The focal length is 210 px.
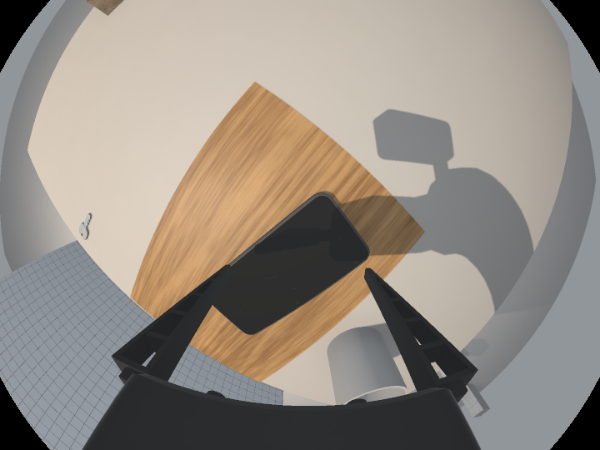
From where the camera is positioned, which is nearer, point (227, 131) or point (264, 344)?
point (227, 131)

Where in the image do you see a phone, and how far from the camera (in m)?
(291, 265), 0.175 m

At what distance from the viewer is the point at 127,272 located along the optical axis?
0.608ft

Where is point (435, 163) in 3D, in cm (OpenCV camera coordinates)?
(12.9, -5.8, 16.4)

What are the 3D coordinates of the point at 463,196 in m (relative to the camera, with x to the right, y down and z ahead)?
(0.173, -0.030, 0.173)

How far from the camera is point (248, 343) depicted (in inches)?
8.19

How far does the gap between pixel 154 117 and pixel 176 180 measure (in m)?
0.070

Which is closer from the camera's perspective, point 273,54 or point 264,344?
point 273,54

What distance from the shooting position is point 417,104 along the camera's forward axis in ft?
0.493

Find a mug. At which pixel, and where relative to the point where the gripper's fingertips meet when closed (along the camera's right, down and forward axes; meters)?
(363, 367), offset (0.059, 0.095, 0.012)

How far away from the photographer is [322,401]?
0.813 feet

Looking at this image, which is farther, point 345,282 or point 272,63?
point 345,282

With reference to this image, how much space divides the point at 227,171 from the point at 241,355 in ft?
0.688

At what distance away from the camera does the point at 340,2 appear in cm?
12.0

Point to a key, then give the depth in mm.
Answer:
(84, 227), 166 mm

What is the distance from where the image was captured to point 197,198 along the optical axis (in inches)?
6.57

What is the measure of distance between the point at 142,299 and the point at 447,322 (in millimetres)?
397

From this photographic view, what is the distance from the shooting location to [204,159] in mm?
159

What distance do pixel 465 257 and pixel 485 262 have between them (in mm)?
49

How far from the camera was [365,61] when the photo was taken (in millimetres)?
140
